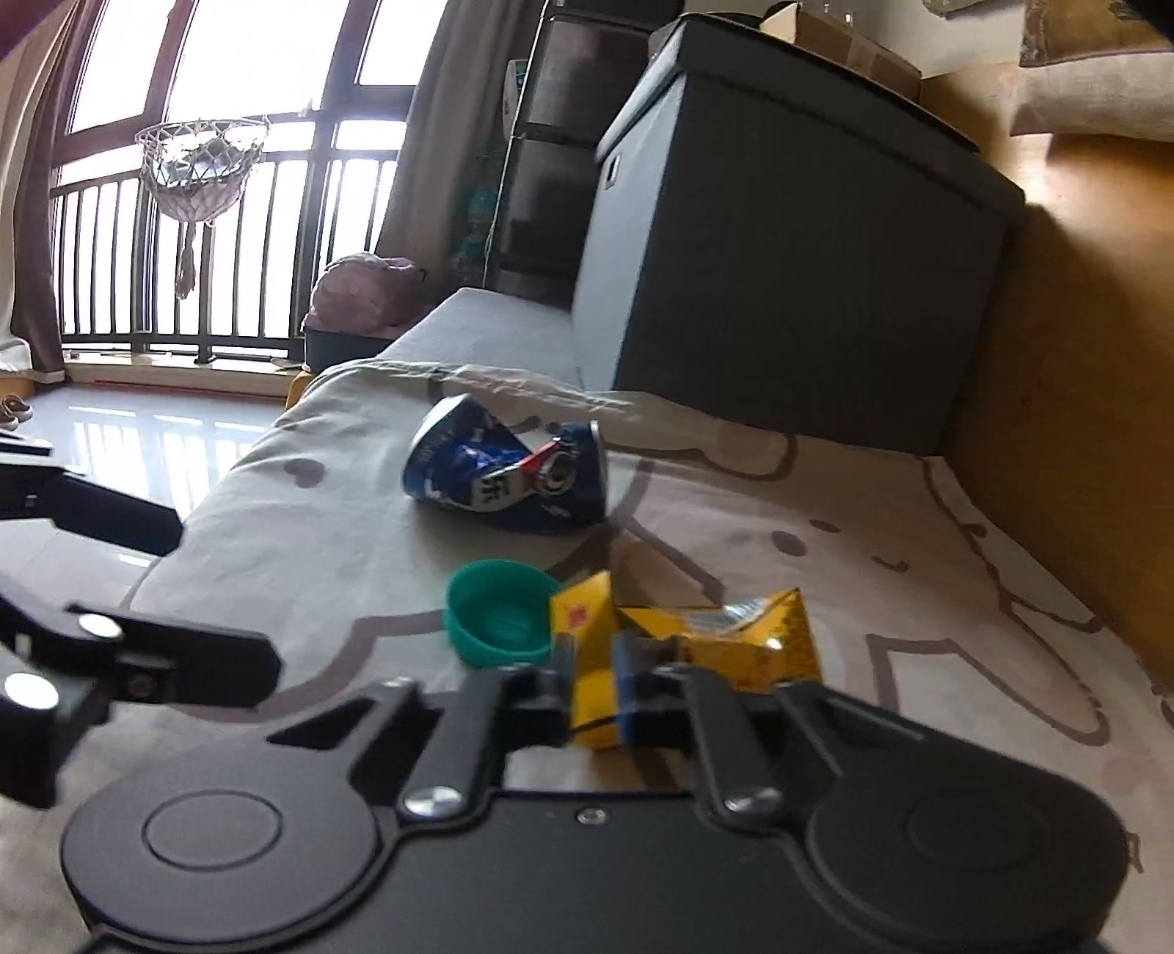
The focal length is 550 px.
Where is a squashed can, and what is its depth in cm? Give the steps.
Location: (467, 461)
Opposite edges: (409, 446), (606, 487)
Size in the image = √((606 − 409)² + (487 − 446)²) = 201 px
Real size ≈ 9.5 cm
Distance from the camera = focal length × real size / size in the image = 550 × 9.5 / 201 = 26.0 cm
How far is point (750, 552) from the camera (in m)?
0.30
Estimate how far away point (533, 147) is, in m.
0.93
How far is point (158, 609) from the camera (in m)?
0.16
